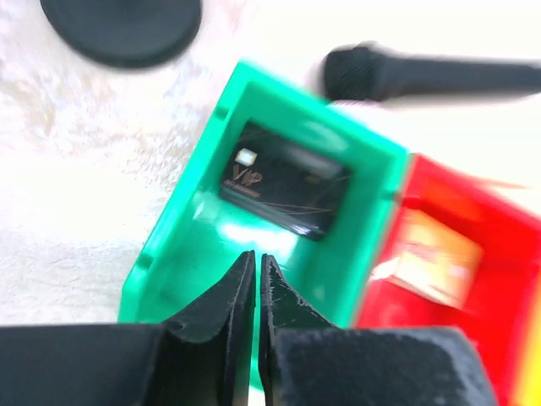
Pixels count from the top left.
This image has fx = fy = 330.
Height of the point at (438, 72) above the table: 3.7 cm
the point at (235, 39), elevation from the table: 0.0 cm
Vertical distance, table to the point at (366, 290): 7.5 cm
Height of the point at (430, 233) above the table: 2.5 cm
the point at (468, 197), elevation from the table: 7.3 cm
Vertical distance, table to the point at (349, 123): 7.9 cm
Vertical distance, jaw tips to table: 10.6 cm
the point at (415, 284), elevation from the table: 2.5 cm
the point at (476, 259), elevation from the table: 2.5 cm
